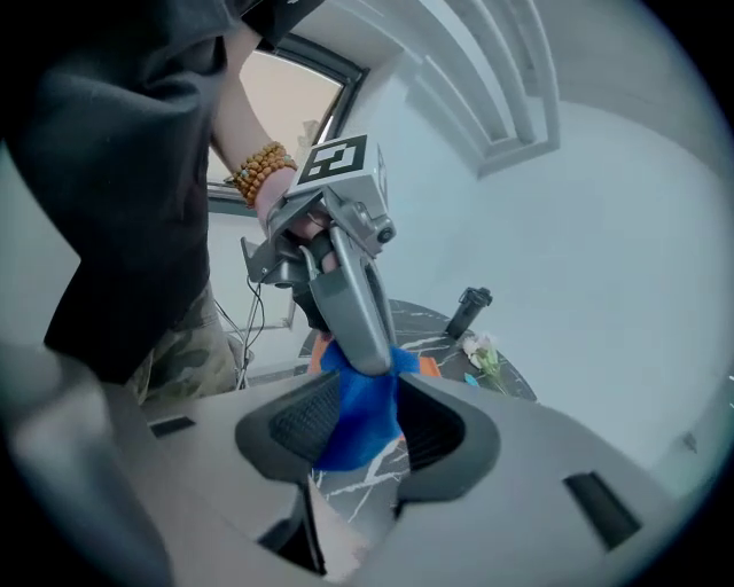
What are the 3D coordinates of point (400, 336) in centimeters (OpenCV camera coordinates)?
(10.2, 14.2, 51.8)

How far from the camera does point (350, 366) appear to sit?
0.104m

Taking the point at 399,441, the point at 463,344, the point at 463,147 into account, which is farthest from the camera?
the point at 463,147

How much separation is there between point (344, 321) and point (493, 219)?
141.2 centimetres

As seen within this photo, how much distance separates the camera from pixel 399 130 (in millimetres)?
632

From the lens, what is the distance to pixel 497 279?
40.09 inches

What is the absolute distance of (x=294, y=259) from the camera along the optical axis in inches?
5.49

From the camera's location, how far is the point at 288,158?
14.7 centimetres

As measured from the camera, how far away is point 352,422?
92 millimetres

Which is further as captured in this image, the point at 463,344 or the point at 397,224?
the point at 397,224

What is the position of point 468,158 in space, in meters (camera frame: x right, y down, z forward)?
(0.727, -0.952, 0.965)

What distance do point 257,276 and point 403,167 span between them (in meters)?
0.910

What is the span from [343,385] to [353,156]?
15.3cm

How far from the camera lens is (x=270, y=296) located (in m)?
1.032

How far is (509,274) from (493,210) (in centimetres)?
48.4

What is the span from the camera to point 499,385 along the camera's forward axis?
0.438 metres

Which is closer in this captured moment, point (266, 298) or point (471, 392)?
point (471, 392)

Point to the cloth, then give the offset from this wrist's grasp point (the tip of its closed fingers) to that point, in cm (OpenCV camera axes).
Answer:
[358, 422], offset (0.1, 2.8, -1.5)
